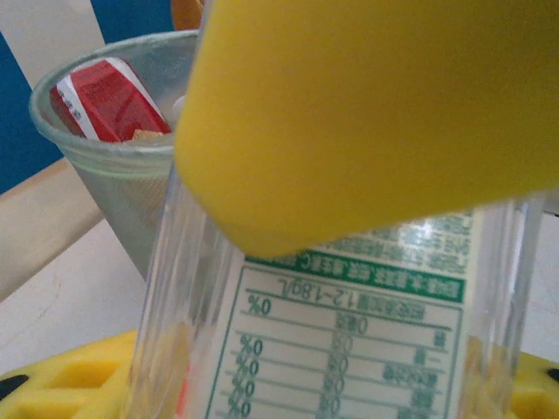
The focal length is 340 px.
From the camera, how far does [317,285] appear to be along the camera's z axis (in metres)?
0.062

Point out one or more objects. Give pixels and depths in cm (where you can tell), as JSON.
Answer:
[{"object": "red-labelled bottle", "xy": [105, 99], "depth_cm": 26.8}, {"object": "bin", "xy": [105, 174], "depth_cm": 25.6}, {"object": "clear plastic bottle", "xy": [349, 333]}]

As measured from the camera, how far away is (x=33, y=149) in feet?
1.462

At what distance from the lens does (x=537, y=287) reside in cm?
46.5

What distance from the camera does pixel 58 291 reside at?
0.470 meters

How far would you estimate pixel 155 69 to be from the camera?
0.412 metres

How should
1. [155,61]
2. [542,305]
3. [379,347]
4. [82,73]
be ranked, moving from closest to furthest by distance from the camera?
[379,347], [82,73], [155,61], [542,305]

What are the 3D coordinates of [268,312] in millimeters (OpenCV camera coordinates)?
(-2, 18, 61)

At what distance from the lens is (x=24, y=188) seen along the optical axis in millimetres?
450

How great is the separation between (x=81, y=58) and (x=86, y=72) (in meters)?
0.113

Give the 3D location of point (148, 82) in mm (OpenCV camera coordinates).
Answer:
(-160, -154, 414)

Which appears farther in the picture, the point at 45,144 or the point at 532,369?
the point at 45,144

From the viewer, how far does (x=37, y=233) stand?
0.485m

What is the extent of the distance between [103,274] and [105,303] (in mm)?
51

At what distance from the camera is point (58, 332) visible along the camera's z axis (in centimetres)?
42.7

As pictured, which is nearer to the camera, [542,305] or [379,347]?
[379,347]

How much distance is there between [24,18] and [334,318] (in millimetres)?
510

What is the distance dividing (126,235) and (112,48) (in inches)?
8.24
